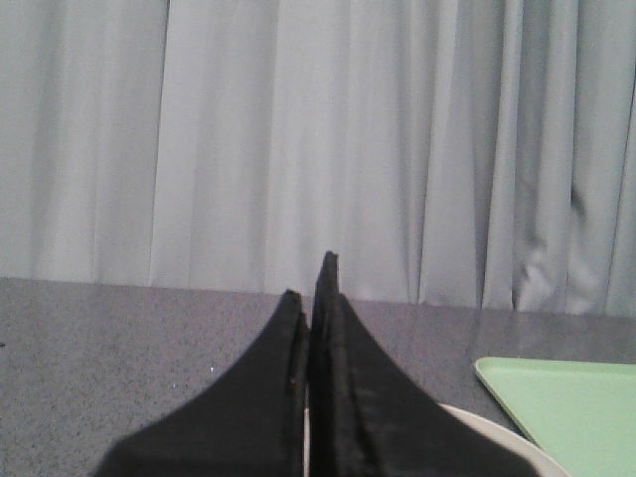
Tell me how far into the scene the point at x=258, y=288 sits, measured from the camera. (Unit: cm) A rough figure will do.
The camera is 81 centimeters from the point at x=258, y=288.
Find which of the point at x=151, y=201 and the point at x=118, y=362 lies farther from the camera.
The point at x=151, y=201 lies farther out.
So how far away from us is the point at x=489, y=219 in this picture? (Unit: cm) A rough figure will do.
Maybe 81 centimeters.
